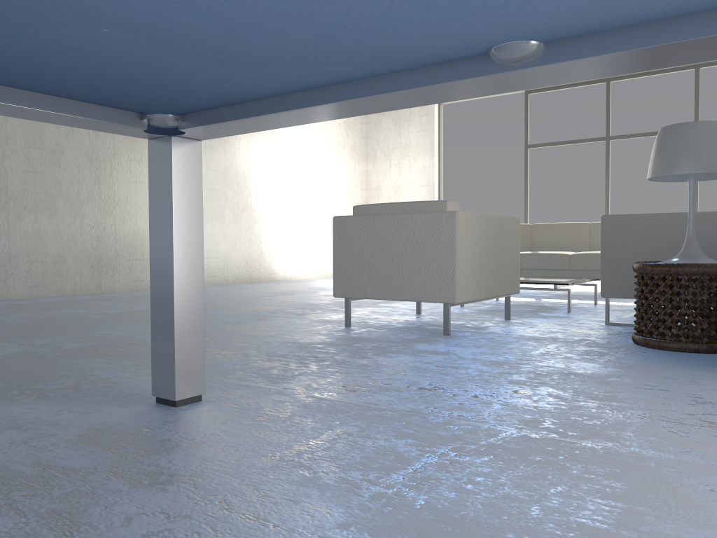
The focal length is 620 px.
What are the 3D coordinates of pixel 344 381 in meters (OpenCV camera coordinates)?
(-0.05, 0.36, 1.96)

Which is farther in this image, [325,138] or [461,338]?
[325,138]

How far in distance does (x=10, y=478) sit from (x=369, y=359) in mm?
1381

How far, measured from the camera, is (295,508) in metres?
1.01

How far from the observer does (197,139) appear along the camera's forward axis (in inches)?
66.3

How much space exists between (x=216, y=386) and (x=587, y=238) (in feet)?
15.7

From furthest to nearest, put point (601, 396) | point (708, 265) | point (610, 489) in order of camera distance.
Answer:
point (708, 265) → point (601, 396) → point (610, 489)

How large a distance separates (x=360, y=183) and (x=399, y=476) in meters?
8.42

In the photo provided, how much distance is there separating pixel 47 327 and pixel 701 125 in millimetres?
3302

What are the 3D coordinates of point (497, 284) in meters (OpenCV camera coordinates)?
(0.74, 0.08, 3.30)

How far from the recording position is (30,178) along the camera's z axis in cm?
539

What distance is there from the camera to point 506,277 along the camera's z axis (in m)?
3.40

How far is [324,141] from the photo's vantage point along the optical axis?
8.68m

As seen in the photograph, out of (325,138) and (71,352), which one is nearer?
(71,352)

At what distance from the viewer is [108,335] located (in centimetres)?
304

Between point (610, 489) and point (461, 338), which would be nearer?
point (610, 489)

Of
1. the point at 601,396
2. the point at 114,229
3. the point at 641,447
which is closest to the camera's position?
the point at 641,447

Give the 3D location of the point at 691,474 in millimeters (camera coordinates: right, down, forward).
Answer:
(616, 380, 1149)

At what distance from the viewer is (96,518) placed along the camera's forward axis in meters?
0.97

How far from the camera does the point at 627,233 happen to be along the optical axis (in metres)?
3.22

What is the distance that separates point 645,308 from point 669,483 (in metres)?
1.65

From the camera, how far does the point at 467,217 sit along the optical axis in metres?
2.99

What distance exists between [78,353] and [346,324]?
1343 mm
